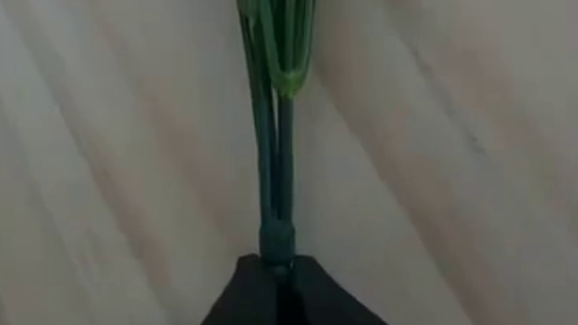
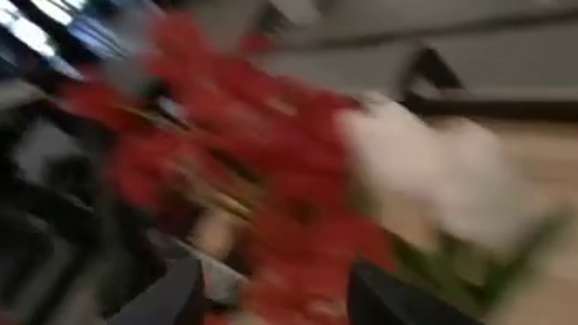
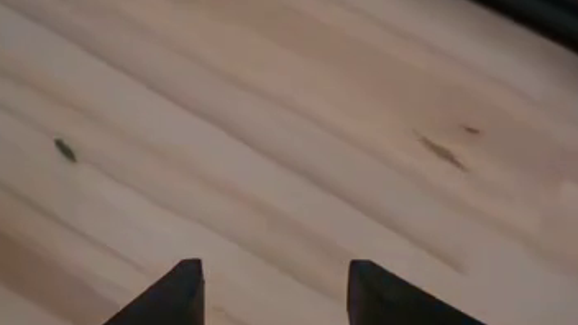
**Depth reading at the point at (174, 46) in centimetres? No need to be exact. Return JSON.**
{"estimate_cm": 31}

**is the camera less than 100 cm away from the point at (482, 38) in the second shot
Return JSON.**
{"estimate": false}

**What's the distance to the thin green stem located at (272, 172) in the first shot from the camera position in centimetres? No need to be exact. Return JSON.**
{"estimate_cm": 11}

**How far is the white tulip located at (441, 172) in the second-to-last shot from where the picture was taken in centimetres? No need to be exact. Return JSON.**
{"estimate_cm": 19}

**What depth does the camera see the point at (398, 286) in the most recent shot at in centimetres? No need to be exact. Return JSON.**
{"estimate_cm": 9}

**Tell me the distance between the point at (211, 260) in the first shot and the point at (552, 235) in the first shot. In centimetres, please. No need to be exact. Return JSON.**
{"estimate_cm": 7}

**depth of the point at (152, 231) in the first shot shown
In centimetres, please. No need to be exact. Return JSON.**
{"estimate_cm": 12}

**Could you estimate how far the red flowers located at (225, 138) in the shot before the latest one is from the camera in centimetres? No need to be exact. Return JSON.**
{"estimate_cm": 22}

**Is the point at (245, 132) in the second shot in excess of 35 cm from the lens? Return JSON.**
{"estimate": false}

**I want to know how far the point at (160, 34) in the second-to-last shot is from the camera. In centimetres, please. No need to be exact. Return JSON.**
{"estimate_cm": 25}

